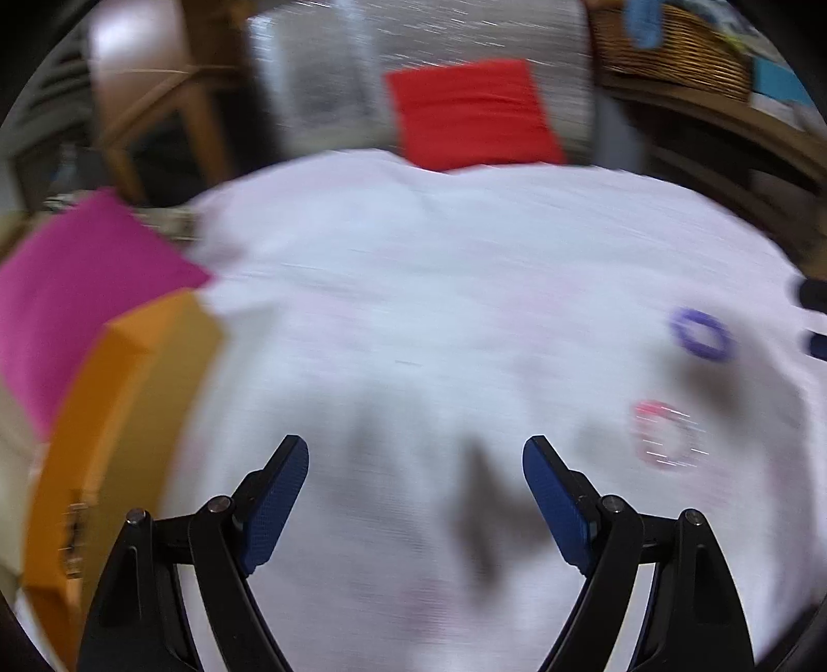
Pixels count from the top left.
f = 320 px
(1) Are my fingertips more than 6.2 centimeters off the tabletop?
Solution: No.
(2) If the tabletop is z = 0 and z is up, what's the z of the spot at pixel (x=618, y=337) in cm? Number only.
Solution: 0.0
